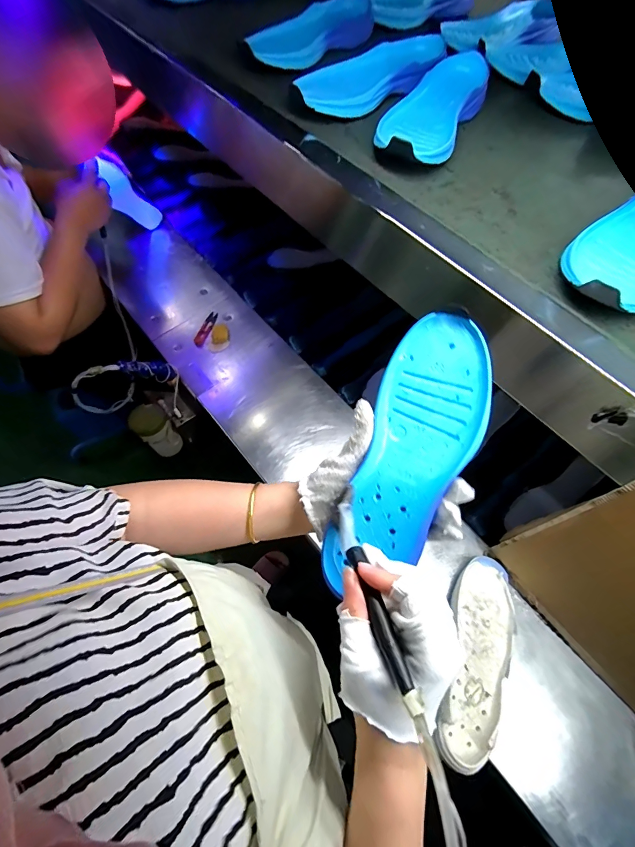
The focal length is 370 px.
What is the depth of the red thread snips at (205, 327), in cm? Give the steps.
Edges: (216, 312), (195, 345)
Real size: about 9.2 cm
Size in pixels = sqrt((216 - 195)^2 + (345 - 312)^2) = 39 px
Distance from the camera = focal length * real size / size in pixels = 370 * 9.2 / 39 = 87.3 cm
